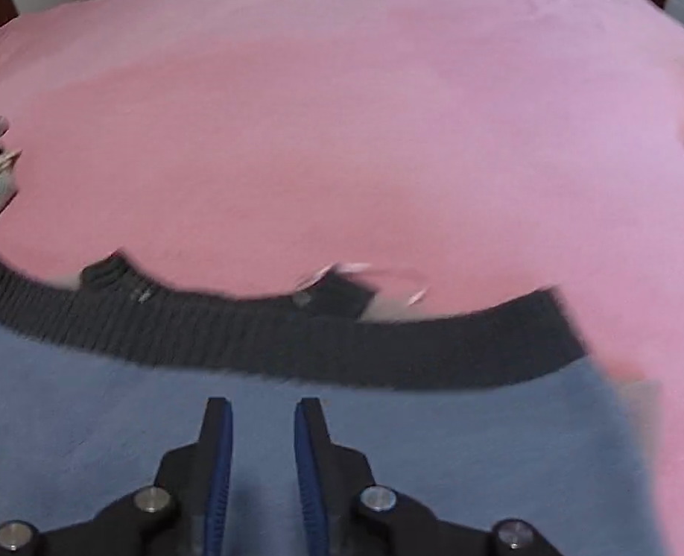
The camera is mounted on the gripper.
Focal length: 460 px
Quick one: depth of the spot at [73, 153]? 41.0 centimetres
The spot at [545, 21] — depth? 57.3 centimetres
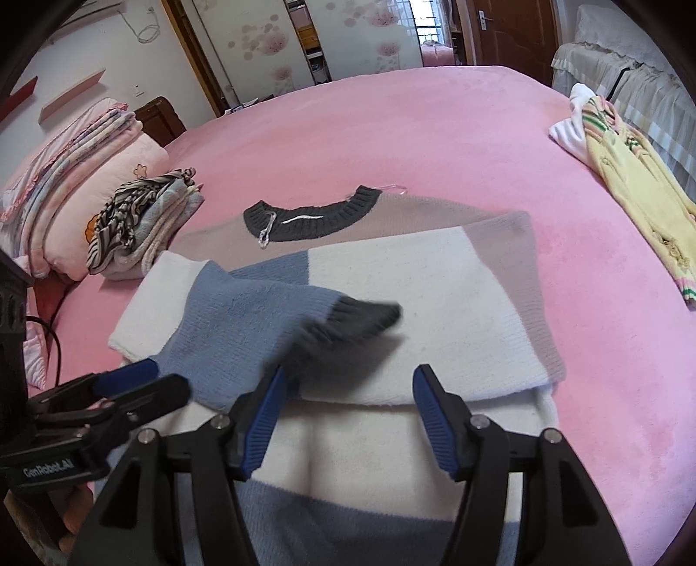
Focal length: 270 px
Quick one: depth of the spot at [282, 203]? 33.8 centimetres
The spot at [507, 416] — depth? 13.0 centimetres
